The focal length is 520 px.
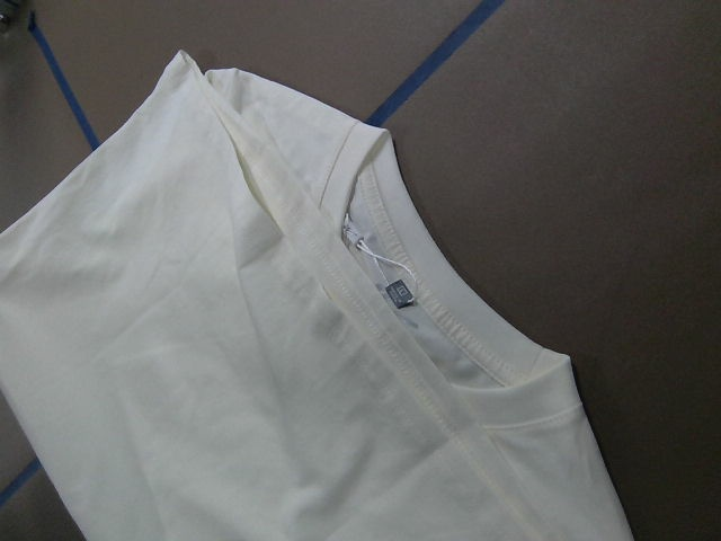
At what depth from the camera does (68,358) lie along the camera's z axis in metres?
0.450

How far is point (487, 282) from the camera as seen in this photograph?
28.1cm

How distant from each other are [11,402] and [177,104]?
324 millimetres

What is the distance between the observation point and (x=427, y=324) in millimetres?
289

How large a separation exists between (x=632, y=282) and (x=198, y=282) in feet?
0.921

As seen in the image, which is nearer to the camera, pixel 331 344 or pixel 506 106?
pixel 506 106

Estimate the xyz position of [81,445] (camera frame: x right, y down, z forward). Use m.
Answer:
(-0.234, 0.148, 0.434)

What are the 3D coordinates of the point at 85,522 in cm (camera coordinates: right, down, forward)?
(-22.8, 20.9, 42.7)

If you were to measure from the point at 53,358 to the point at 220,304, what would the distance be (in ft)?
0.663

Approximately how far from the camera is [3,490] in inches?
19.07

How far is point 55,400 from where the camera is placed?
1.489 ft

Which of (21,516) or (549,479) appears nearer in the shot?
(549,479)

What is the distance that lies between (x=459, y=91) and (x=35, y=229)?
16.11 inches

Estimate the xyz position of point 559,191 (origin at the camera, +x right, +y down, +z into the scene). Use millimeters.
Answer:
(101, -40, 267)

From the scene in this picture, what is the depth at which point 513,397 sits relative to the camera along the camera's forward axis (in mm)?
271

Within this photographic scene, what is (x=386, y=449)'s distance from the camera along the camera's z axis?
302 millimetres

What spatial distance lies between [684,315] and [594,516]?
0.106 m

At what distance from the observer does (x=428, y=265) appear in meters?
0.290

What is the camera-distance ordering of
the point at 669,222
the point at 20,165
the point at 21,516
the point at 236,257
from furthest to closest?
the point at 20,165
the point at 21,516
the point at 236,257
the point at 669,222

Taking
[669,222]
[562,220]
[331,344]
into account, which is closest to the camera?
[669,222]

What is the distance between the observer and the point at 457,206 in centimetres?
29.1

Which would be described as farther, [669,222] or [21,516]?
[21,516]

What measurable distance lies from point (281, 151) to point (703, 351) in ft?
0.864
